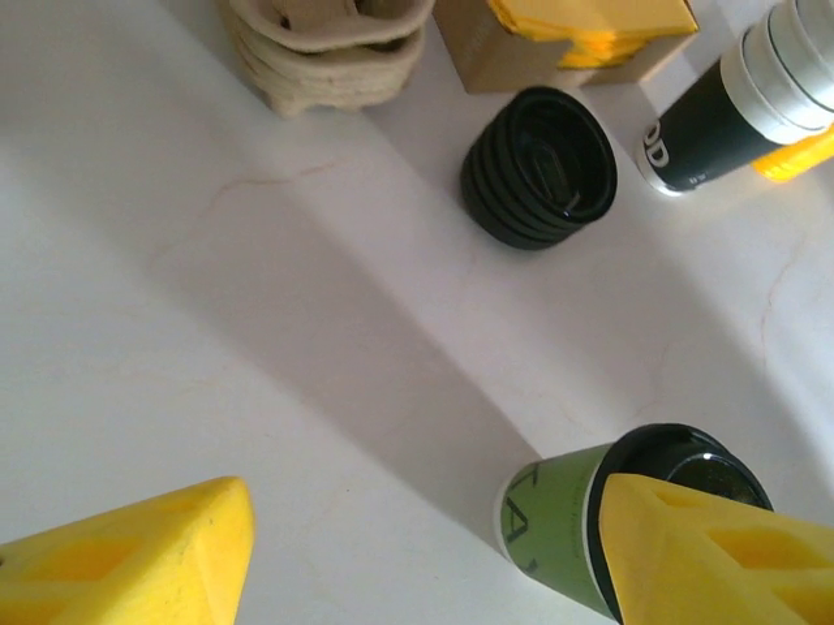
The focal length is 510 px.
**Is the gripper to the left of the cup @ [549, 501] in the image?
[A] Yes
[B] No**
A

**Along the approach direction, how far must the gripper still advance to reach the cup @ [549, 501]?
[A] 15.5 centimetres
[B] 35.5 centimetres
[C] 23.4 centimetres
[D] 10.2 centimetres**
D

